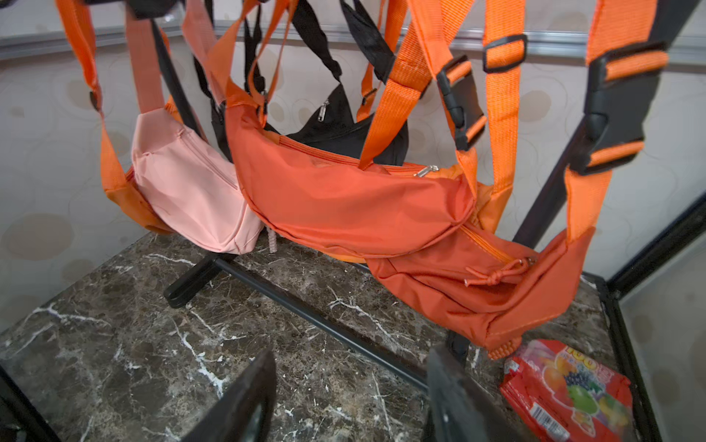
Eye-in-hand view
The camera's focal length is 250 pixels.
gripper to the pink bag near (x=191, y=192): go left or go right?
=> Left, no doubt.
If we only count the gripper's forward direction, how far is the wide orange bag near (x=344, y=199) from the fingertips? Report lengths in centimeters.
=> Looks like 18.7 centimeters.
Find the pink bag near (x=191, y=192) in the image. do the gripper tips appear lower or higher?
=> In the image, the gripper tips appear lower than the pink bag near (x=191, y=192).
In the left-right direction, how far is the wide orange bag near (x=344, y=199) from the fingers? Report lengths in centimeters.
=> My estimate is 1.0 centimeters left.
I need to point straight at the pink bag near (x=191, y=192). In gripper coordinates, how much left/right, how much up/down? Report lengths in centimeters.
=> Go 27.0 centimeters left and 5.8 centimeters down.
